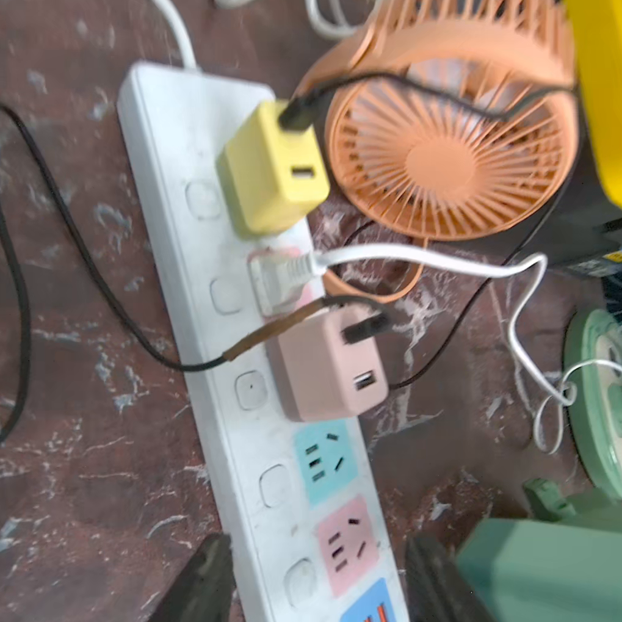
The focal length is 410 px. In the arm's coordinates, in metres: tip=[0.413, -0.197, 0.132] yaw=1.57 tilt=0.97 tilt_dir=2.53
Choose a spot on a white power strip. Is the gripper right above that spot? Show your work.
White power strip: pixel (320, 593)
Going straight down, the gripper lands at: (149, 497)
Error right in the picture ≈ 0.073 m
Error up in the picture ≈ -0.042 m
Picture right, in the arm's axes = (cos(yaw), sin(yaw)) = (cos(1.57), sin(1.57)) = (0.001, 1.000)
Picture up, in the arm's axes = (-sin(yaw), cos(yaw)) = (-1.000, 0.001)
Move = error right · picture right + error up · picture up = 0.073 · (0.001, 1.000) + (-0.042) · (-1.000, 0.001) = (0.042, 0.073) m
New position = tip + move = (0.413, -0.197) + (0.042, 0.073) = (0.455, -0.124) m
Length of the move = √(0.042² + 0.073²) = 0.084 m
Lined up (within 0.02 m)? 0.084 ≥ 0.02, so no
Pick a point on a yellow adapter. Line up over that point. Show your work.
Yellow adapter: pixel (271, 171)
Going straight down, the gripper lands at: (149, 497)
Error right in the picture ≈ 0.010 m
Error up in the picture ≈ 0.119 m
Picture right, in the arm's axes = (cos(yaw), sin(yaw)) = (cos(1.57), sin(1.57)) = (0.001, 1.000)
Picture up, in the arm's axes = (-sin(yaw), cos(yaw)) = (-1.000, 0.001)
Move = error right · picture right + error up · picture up = 0.010 · (0.001, 1.000) + 0.119 · (-1.000, 0.001) = (-0.119, 0.010) m
New position = tip + move = (0.413, -0.197) + (-0.119, 0.010) = (0.294, -0.187) m
Length of the move = √((-0.119)² + 0.010²) = 0.119 m
Lined up already (within 0.02 m)? 0.119 ≥ 0.02, so no
